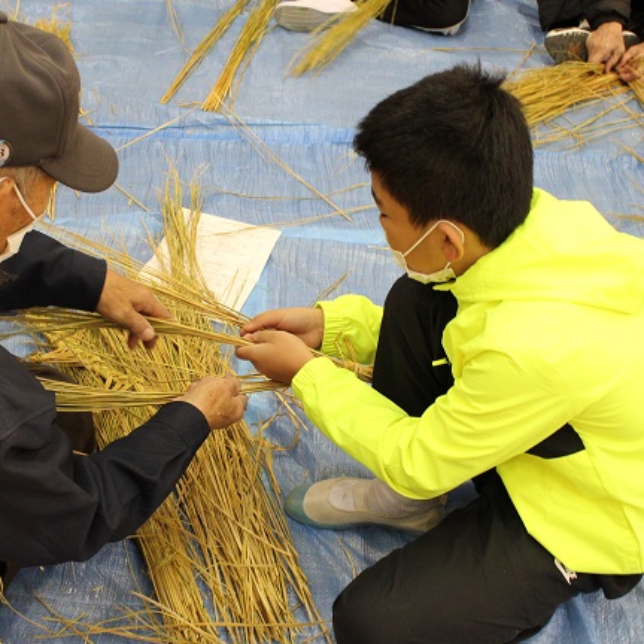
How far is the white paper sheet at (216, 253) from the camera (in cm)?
223.3
